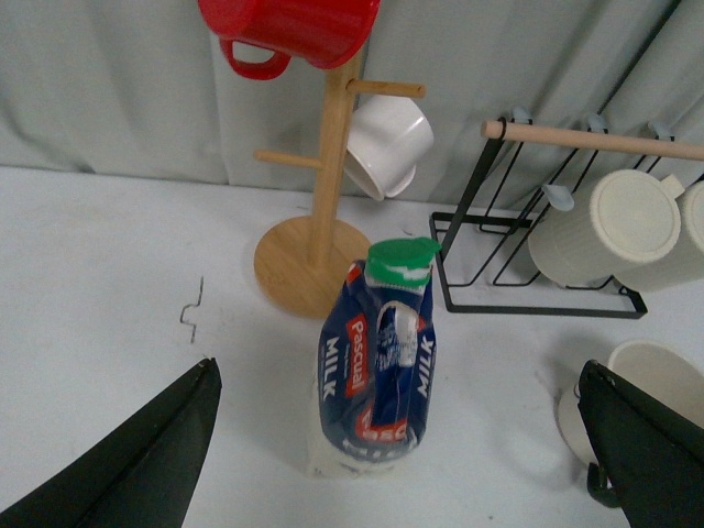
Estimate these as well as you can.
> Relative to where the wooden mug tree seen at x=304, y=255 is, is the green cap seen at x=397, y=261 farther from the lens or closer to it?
closer
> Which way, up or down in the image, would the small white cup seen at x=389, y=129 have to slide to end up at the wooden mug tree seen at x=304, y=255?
down
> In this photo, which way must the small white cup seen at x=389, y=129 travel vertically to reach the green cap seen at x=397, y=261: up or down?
down
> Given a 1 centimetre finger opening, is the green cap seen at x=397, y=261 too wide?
yes
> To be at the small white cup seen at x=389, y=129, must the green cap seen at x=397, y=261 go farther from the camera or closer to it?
farther
